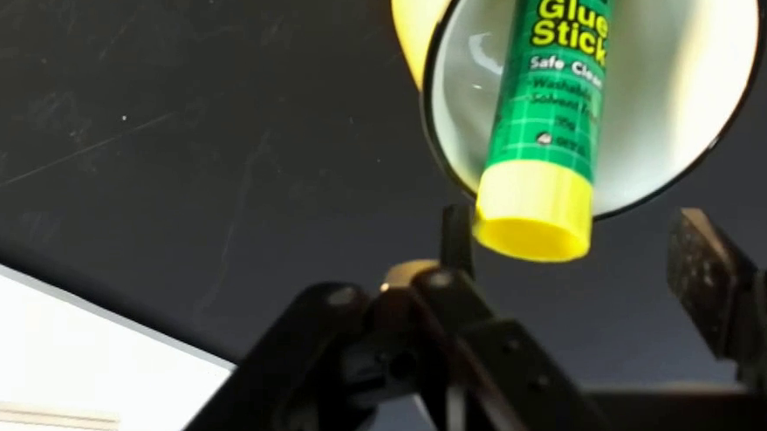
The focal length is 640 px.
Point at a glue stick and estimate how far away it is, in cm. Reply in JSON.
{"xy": [537, 176], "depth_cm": 15.1}
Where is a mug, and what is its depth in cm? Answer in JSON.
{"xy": [688, 8], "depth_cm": 17.6}
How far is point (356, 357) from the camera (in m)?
0.111
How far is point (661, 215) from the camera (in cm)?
31.5
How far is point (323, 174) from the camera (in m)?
0.256
